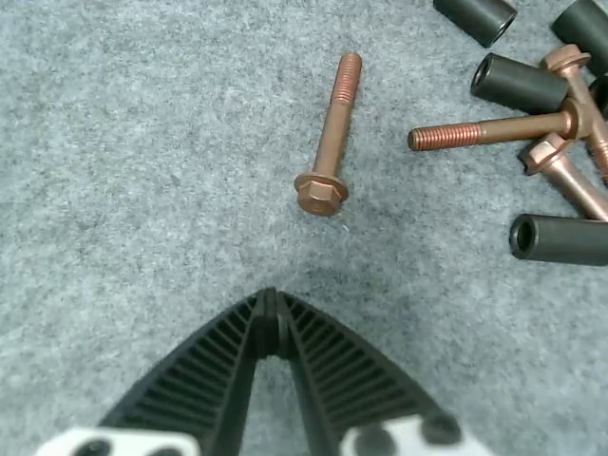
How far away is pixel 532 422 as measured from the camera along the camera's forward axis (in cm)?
15.5

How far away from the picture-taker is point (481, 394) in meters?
0.16

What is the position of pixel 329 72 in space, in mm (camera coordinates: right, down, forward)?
(12, -69, 190)

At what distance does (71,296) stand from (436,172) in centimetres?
14.8

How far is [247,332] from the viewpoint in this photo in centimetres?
10.9

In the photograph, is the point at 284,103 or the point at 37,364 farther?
the point at 284,103

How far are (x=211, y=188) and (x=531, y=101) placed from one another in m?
0.14

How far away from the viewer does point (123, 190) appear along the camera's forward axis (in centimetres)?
16.5

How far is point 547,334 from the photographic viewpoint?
6.48 inches

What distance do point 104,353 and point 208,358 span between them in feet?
0.22

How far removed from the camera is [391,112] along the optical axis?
0.613 feet

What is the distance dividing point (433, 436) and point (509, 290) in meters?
0.11

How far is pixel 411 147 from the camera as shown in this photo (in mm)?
179

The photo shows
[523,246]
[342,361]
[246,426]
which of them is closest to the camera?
[342,361]

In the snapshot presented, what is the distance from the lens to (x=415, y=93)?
0.19 meters

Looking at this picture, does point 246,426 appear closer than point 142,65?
Yes

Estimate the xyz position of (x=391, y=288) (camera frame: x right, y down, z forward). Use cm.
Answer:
(3.4, 2.3, 16.4)

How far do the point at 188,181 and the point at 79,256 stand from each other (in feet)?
0.16

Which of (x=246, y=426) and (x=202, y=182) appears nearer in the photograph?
(x=246, y=426)

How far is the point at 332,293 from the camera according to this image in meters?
0.16

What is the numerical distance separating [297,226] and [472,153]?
83mm

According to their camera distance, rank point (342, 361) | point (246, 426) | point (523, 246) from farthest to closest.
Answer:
point (523, 246) > point (246, 426) > point (342, 361)

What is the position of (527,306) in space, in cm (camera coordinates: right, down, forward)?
(8.7, 3.0, 16.7)
